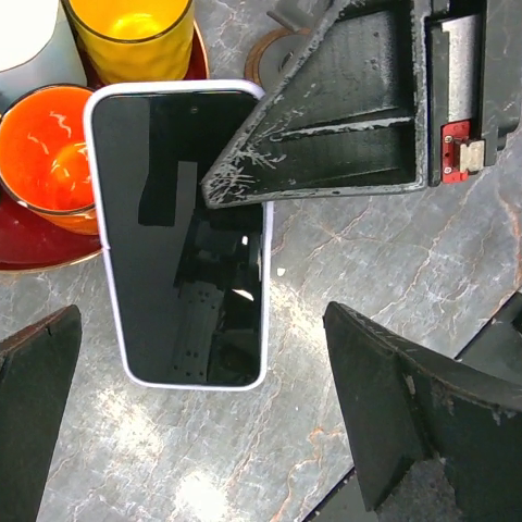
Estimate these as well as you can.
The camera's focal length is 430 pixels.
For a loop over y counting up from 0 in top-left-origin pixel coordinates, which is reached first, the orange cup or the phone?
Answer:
the orange cup
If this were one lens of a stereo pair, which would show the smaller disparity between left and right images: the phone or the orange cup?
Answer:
the orange cup
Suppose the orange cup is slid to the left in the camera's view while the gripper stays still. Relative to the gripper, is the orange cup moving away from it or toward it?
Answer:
away from it
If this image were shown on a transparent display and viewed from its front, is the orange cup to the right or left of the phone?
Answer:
left
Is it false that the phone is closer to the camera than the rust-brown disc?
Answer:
no
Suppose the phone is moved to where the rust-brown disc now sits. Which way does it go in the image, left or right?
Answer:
right
